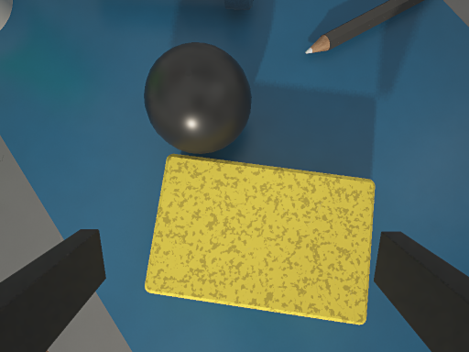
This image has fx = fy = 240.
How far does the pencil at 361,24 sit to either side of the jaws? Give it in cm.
Right 7.2 cm
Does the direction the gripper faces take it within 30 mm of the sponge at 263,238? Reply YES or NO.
YES
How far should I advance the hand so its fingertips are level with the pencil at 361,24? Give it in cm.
7.9 cm
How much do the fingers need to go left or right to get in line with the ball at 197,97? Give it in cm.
Left 1.7 cm
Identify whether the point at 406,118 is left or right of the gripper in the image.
Right
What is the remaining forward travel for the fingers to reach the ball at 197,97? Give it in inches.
0.7 in
